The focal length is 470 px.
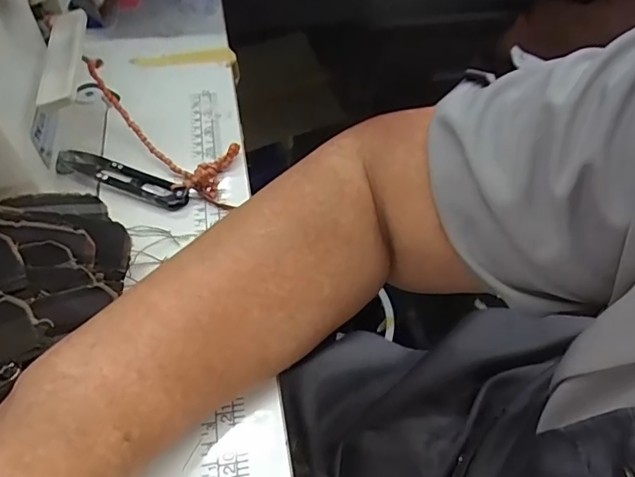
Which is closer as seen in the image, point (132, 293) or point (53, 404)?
point (53, 404)

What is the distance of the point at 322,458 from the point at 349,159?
0.865 ft

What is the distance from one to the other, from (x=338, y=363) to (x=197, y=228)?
230 millimetres

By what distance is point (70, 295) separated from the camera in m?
0.248

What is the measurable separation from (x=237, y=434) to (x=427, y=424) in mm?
221

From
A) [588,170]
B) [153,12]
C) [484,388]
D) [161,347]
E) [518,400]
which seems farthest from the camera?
[153,12]

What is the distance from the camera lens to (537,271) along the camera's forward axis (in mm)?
221

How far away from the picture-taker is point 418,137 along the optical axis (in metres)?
0.252

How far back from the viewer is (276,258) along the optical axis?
24.0 centimetres

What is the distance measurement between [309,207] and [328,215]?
1.1 cm

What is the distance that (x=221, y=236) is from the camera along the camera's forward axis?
244mm

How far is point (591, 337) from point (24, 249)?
27.8 cm

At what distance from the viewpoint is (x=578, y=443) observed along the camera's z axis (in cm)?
21.3

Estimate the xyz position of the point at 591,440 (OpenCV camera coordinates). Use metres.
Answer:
(0.120, 0.088, 0.207)

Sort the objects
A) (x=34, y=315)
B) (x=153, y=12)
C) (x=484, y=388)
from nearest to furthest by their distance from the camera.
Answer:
1. (x=34, y=315)
2. (x=484, y=388)
3. (x=153, y=12)

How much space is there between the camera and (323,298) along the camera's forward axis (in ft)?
0.817

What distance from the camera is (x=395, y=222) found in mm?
256

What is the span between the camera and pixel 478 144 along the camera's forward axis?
0.224 meters

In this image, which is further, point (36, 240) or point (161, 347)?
point (36, 240)

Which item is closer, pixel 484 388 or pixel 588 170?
pixel 588 170

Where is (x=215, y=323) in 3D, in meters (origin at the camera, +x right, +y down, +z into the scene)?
(-0.049, 0.040, 0.224)

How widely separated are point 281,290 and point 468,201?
10.1 centimetres

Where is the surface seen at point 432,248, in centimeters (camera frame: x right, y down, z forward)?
(6.1, 0.5, 25.0)
